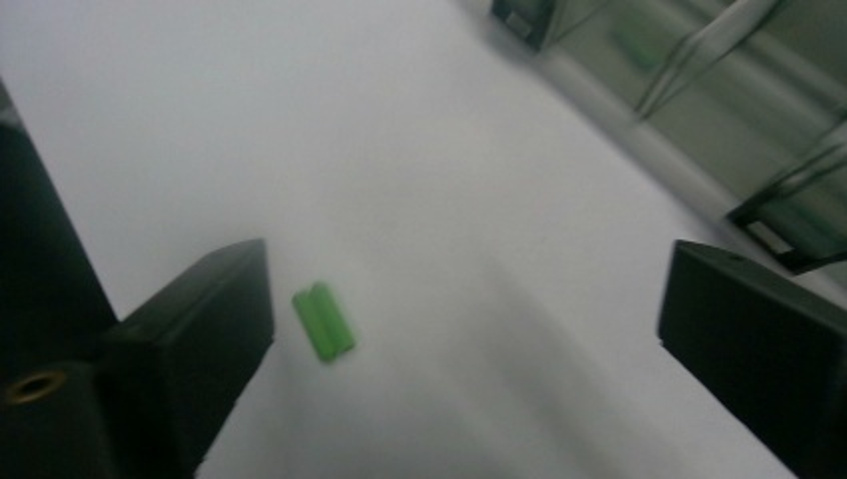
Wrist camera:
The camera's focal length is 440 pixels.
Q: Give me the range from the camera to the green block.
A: 14.6 cm.
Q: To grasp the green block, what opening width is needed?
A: 1.3 cm.
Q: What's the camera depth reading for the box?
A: 16.2 cm.
